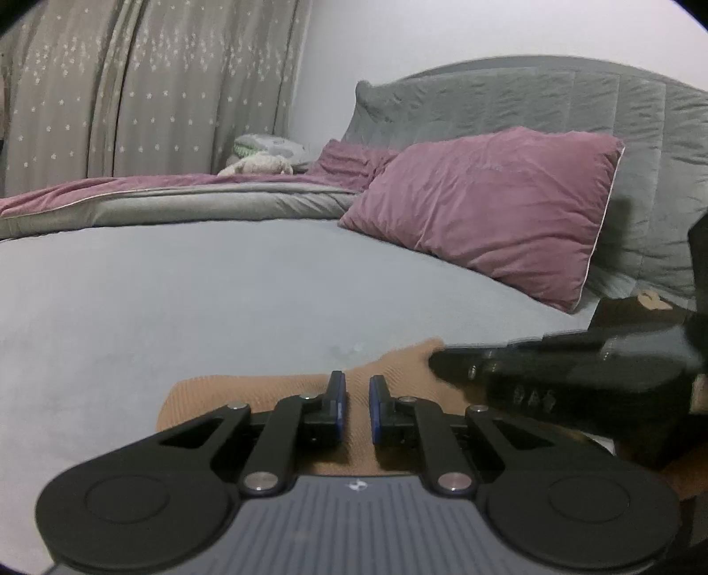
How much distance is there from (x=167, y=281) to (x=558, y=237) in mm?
603

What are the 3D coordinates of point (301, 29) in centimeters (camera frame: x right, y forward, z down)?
(-45.3, 191.0, -220.0)

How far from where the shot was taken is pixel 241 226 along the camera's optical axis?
74.3 centimetres

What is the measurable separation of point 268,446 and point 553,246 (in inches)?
21.85

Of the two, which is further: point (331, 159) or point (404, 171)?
point (331, 159)

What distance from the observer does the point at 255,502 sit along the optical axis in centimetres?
5.2

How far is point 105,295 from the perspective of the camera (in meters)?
0.313

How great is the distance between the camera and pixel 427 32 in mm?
1098

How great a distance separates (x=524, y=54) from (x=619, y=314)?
991 millimetres

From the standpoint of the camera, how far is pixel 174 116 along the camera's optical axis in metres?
1.676

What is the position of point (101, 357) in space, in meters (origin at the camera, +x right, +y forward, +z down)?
(-0.215, 0.212, 0.044)

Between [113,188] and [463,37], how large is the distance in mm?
1356

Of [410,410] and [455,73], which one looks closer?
[410,410]

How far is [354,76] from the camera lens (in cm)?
157.4

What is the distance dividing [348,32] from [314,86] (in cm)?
47.5

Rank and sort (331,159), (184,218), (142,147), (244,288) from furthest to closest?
(142,147)
(331,159)
(184,218)
(244,288)

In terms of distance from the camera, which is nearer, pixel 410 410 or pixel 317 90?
pixel 410 410

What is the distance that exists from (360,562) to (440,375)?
0.139 metres

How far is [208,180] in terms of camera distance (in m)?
0.788

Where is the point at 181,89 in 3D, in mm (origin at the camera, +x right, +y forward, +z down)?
(-1183, 1617, -1447)

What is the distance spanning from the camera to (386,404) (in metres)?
0.111

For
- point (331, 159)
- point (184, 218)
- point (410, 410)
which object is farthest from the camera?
point (331, 159)

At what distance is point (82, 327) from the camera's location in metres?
0.241
